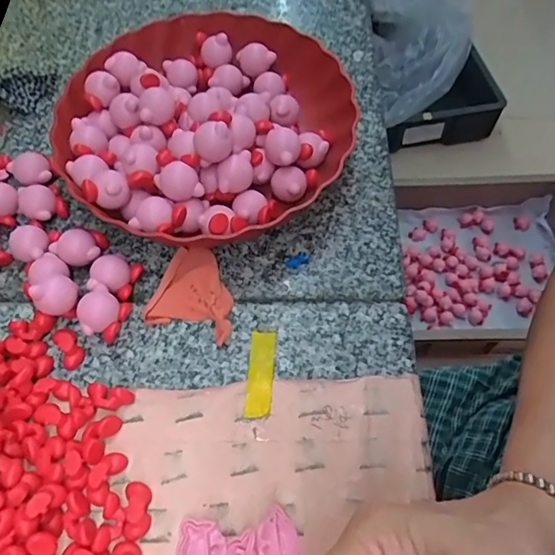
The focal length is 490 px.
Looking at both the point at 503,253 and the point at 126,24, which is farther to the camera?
the point at 503,253

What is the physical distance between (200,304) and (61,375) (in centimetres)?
10.9

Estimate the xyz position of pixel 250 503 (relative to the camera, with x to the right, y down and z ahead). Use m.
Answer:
(-0.017, 0.137, 0.298)

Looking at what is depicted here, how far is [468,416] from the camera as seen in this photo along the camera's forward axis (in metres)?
0.41

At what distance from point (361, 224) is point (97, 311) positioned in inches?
8.60

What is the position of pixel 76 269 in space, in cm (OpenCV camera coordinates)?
(-16.1, -0.7, 38.9)

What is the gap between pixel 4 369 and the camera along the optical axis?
12.99 inches

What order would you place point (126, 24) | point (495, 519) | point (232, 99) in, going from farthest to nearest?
point (126, 24) → point (232, 99) → point (495, 519)

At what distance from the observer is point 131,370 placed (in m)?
0.35

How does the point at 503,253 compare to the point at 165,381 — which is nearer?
the point at 165,381

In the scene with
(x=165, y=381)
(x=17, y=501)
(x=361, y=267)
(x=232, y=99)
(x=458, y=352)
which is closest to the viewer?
(x=17, y=501)

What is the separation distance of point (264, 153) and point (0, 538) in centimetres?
31.7

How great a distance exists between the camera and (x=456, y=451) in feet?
1.25

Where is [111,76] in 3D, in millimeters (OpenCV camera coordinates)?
(-143, -173, 423)

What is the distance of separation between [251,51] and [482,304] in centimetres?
91.5

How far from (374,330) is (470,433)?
0.391 feet

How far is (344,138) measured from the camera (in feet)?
1.36

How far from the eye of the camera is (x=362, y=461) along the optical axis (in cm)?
31.1

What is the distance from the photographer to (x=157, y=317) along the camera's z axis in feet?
1.18

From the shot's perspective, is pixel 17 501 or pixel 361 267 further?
pixel 361 267

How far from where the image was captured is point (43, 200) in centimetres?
40.6

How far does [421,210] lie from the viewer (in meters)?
1.27

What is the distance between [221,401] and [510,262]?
3.578ft
